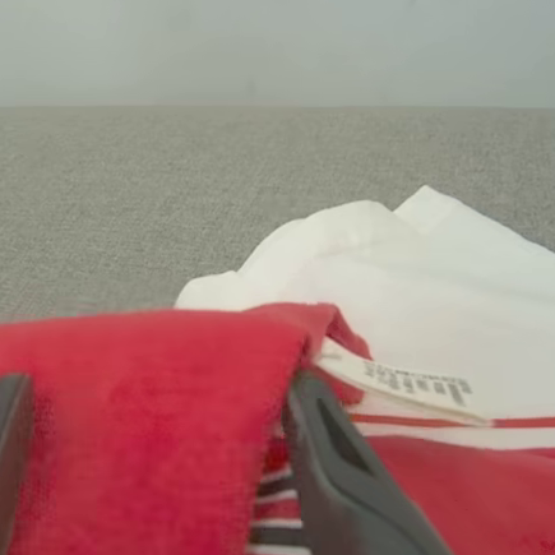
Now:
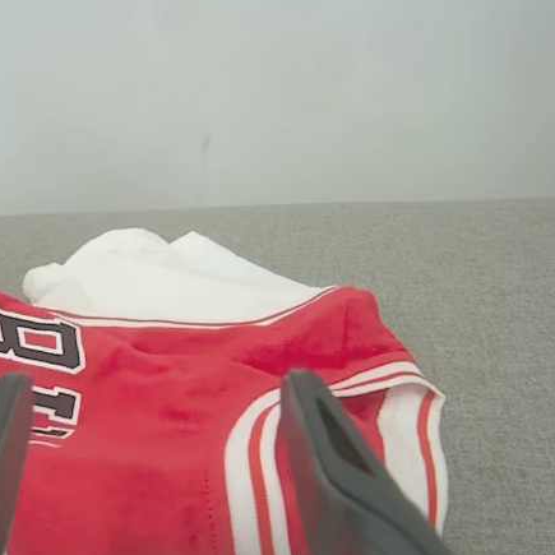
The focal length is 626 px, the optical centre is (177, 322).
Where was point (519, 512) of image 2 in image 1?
out of view
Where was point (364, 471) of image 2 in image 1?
on the gripper
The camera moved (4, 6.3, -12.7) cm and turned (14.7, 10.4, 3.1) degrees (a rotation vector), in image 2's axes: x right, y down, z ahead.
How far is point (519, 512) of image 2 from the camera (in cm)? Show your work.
In image 1: out of view, so can't triangulate
Depth ≈ 20.3 cm
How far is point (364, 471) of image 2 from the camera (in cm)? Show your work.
In image 1: it moves with the camera, so can't triangulate
Depth ≈ 8.3 cm
